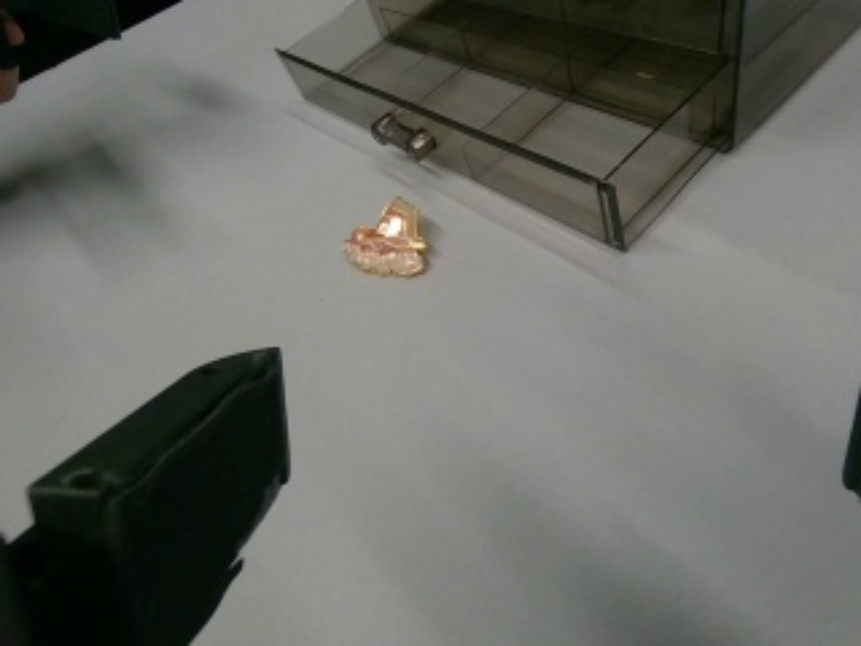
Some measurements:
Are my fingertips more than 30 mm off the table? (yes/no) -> Yes.
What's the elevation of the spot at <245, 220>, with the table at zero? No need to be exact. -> 0 mm.
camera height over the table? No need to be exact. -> 153 mm.
